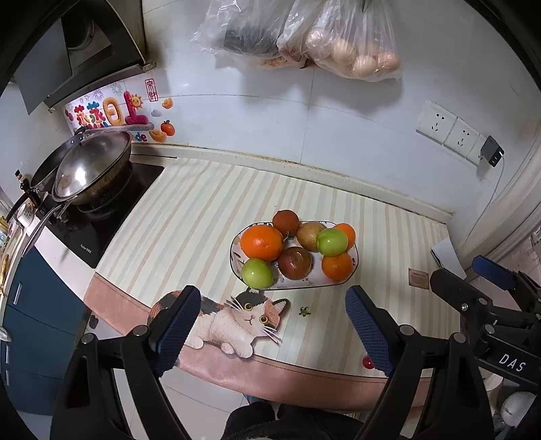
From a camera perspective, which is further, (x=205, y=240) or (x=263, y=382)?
(x=205, y=240)

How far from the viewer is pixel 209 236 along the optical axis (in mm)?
473

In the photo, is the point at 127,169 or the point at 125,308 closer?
the point at 125,308

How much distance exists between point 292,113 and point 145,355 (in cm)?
51.9

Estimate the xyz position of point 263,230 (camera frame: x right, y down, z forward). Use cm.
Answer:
(-1.6, 0.1, 39.2)

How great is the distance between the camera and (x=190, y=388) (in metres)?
0.821

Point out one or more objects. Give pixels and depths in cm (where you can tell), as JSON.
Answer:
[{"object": "patterned plate", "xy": [351, 274], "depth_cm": 39.9}, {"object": "lid", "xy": [90, 169]}]

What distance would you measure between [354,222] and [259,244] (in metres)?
0.278

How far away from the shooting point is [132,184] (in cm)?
56.5

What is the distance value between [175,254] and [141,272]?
0.099m

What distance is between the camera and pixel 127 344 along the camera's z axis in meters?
0.056

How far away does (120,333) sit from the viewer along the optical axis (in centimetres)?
32.7

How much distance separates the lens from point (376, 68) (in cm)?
23.9

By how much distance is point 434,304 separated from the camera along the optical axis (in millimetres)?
382

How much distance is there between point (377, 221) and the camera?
51.9 centimetres

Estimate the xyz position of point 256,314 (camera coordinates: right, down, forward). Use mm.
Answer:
(-31, 165, 378)

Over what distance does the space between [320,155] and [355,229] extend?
218 millimetres

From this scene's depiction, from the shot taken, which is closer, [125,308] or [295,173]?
[125,308]
